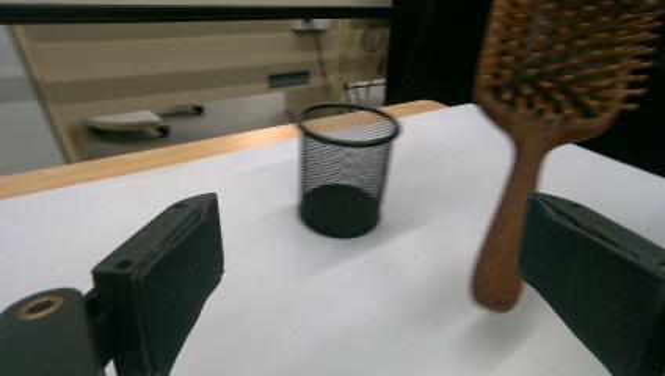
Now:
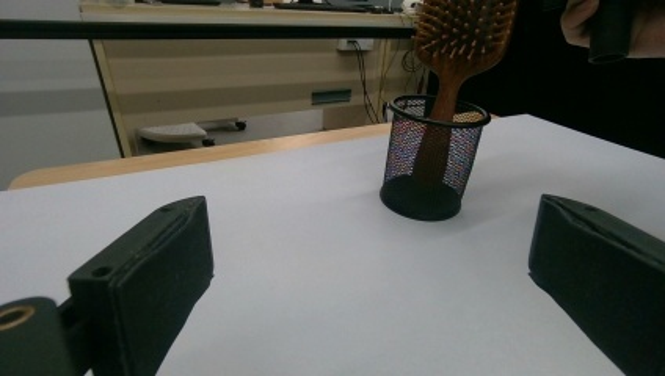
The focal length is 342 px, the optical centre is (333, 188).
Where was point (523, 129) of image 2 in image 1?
[464, 121]
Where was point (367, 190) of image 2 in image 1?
[288, 203]
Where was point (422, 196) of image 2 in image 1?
[337, 213]
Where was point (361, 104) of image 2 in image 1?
[320, 85]
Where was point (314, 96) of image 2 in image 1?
[271, 79]
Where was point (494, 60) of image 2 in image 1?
moved
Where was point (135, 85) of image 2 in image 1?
[70, 72]
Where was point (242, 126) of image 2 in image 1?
[199, 110]
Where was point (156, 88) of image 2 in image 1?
[94, 75]
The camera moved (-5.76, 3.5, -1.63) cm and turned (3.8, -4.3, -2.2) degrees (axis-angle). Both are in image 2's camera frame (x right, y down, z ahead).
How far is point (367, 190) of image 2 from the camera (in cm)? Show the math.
Same point in image 1: (288, 203)
Lens distortion: small
Without the rotation = (288, 203) rotated by (-3.8, 4.3, 2.2) degrees = (313, 224)
Disparity in x = 313 - 367 = -54 px
Pixels from centre = 313 - 333 = -20 px
Depth = (focal length * move right - pixels from centre * move ahead) / disparity = (342 * (-5.76) - (-20) * (-1.63)) / (-54) = (-1969.92 - 32.6) / (-54) = -2002.52 / (-54) = 37.1 cm
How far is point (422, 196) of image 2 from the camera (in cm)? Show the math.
Same point in image 1: (337, 213)
Lens distortion: small
Without the rotation = (337, 213) rotated by (-3.8, 4.3, 2.2) degrees = (361, 237)
Disparity in x = 361 - 422 = -61 px
Pixels from centre = 361 - 333 = 28 px
Depth = (focal length * move right - pixels from centre * move ahead) / disparity = (342 * (-5.76) - 28 * (-1.63)) / (-61) = (-1969.92 - (-45.64)) / (-61) = -1924.28 / (-61) = 31.5 cm
